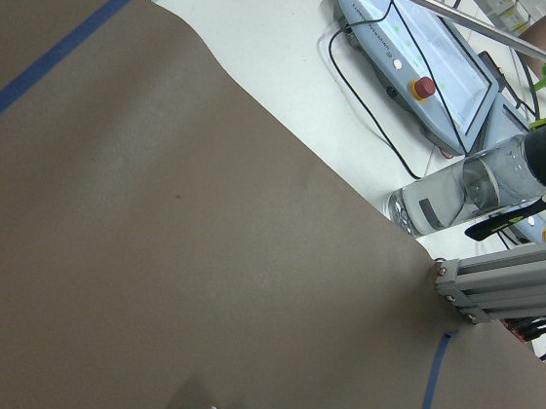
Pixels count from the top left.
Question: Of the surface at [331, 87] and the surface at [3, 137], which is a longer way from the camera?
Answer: the surface at [331, 87]

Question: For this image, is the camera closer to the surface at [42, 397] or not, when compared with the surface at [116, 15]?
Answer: yes

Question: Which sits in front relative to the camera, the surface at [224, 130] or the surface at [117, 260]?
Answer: the surface at [117, 260]

